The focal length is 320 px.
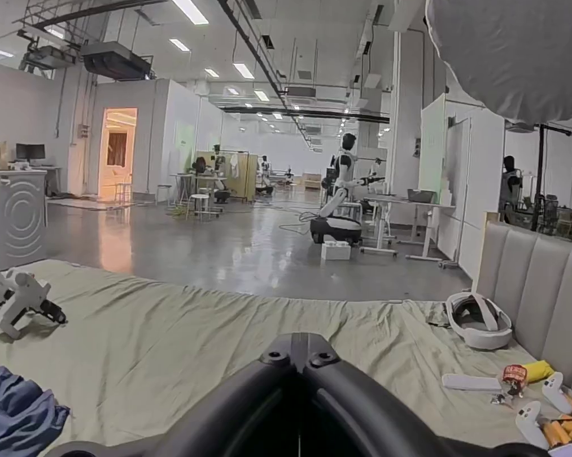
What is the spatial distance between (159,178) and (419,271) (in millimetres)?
5844

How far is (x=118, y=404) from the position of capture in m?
0.531

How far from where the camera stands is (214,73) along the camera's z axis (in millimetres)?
7368

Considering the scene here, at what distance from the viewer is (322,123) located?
23.914 ft

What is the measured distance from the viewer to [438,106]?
3791 millimetres

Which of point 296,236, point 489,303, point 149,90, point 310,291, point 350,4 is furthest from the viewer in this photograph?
point 149,90

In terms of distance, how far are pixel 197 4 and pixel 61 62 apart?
13.905 feet

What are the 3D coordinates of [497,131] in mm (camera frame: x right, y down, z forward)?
(1882, -845, 2368)

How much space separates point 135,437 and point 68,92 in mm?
8297

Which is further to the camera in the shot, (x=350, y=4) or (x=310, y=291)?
(x=350, y=4)

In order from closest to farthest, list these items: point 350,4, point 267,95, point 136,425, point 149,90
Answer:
point 136,425 → point 350,4 → point 149,90 → point 267,95

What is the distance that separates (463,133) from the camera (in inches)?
132.07

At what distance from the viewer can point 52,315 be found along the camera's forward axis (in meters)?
0.764

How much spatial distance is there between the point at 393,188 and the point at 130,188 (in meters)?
5.790

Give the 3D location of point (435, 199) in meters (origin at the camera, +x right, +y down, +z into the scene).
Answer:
(1.858, -0.346, 3.717)

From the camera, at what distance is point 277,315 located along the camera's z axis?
3.446ft

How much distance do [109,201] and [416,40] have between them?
7.433 meters

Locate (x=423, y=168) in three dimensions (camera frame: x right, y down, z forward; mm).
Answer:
(1965, -846, 4272)

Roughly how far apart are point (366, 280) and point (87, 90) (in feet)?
25.103

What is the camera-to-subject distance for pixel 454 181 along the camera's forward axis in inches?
144.44

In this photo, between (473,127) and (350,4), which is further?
(350,4)

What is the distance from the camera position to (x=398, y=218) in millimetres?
5520

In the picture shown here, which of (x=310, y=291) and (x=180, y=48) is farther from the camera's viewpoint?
(x=180, y=48)
